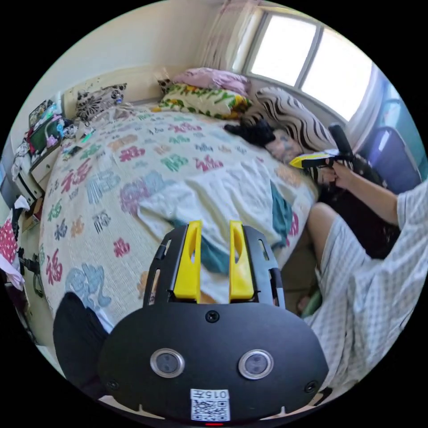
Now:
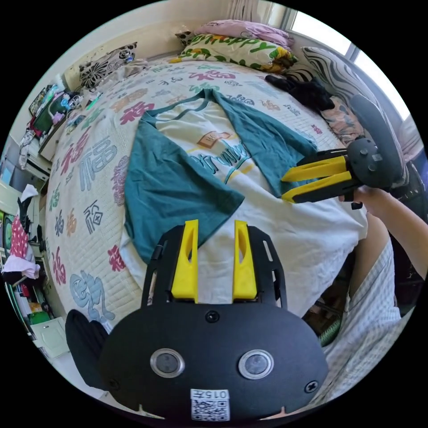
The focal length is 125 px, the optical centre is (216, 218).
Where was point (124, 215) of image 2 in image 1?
[130, 219]
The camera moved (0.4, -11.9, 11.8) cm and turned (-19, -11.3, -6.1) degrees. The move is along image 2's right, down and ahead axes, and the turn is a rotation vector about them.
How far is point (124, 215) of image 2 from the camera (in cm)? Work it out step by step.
In image 1: (130, 219)
Lens distortion: too large to triangulate
Depth by eye ≈ 20.2 cm
